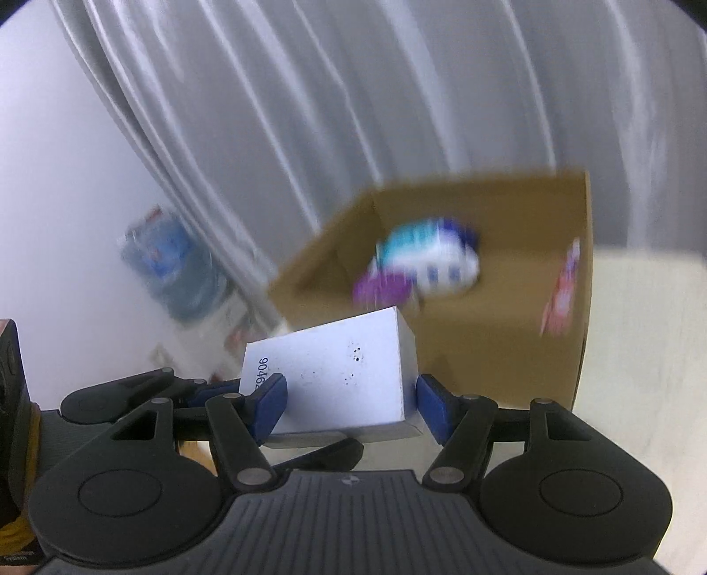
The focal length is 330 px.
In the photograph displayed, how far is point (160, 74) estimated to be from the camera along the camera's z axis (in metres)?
0.52

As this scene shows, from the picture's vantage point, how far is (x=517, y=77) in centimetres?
33.0

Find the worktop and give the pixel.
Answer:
(641, 332)

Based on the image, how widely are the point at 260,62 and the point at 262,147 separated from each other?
0.614 feet

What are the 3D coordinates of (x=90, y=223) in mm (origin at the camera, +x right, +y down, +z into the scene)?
(-756, -204, 670)

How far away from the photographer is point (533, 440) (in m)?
0.06

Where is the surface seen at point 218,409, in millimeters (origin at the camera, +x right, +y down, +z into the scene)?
(-37, 31, 78)

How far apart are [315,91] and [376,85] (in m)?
0.13

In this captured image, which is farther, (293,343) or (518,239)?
(518,239)

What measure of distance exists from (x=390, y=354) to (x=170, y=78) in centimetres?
80.1

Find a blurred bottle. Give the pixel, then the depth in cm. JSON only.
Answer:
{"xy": [177, 266], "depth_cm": 80.1}

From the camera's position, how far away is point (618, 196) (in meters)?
0.34

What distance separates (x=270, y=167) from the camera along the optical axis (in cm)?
63.7

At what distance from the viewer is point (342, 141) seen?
57.6cm

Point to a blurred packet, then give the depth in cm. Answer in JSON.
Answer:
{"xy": [424, 261], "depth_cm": 36.1}

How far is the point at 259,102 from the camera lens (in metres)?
0.55

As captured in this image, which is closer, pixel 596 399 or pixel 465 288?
pixel 596 399

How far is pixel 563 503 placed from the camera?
39mm

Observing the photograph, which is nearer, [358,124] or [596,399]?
[596,399]

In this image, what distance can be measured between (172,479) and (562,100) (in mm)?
521
